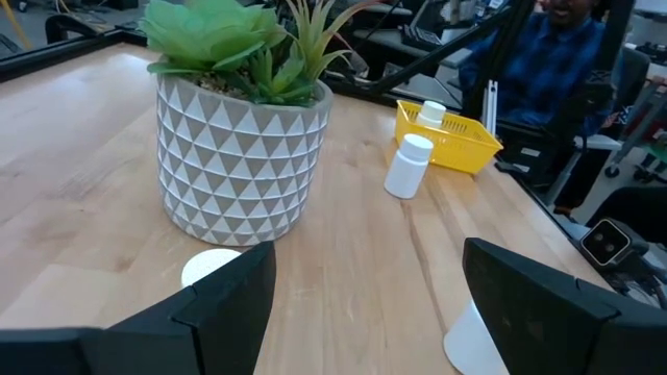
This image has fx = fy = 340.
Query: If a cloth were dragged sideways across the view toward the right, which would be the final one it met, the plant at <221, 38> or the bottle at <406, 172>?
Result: the bottle
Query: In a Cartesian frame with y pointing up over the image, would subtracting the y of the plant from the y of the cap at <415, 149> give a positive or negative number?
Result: negative
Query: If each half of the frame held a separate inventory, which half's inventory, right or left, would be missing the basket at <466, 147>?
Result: left
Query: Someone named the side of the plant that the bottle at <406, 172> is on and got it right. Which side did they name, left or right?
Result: right
